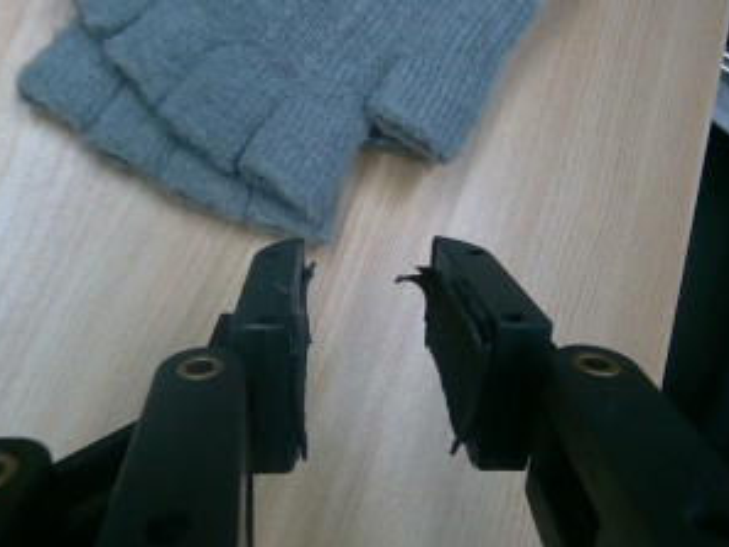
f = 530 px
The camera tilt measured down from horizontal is 70 deg.
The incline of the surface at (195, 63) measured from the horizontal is 9 deg.
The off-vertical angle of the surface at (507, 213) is 90 deg.
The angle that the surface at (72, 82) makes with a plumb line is 86 deg.
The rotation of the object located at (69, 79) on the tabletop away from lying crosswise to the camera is 34 deg.
